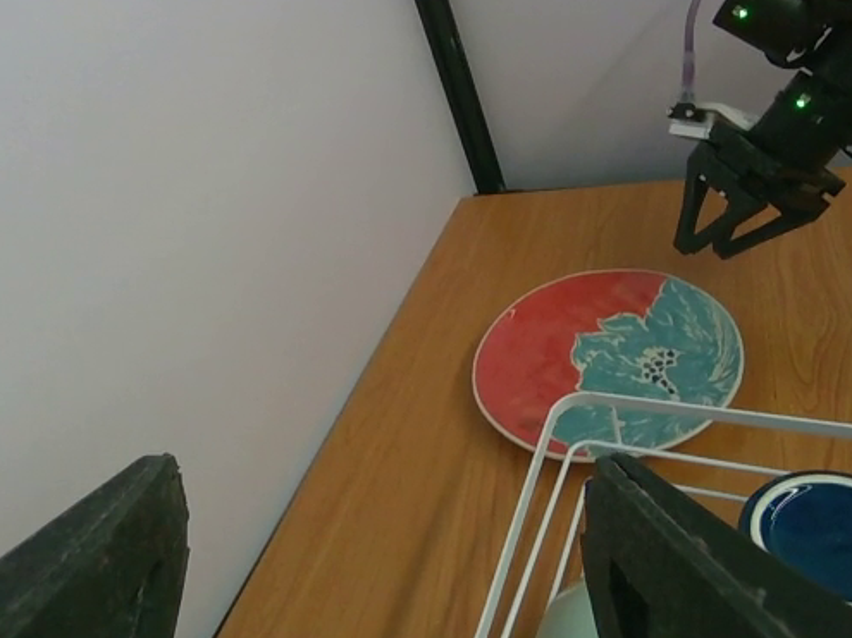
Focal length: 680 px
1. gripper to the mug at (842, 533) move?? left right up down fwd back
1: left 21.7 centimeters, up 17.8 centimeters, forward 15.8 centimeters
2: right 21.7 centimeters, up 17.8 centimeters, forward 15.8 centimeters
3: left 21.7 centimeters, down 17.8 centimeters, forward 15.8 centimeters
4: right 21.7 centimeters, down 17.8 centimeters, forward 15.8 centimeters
4
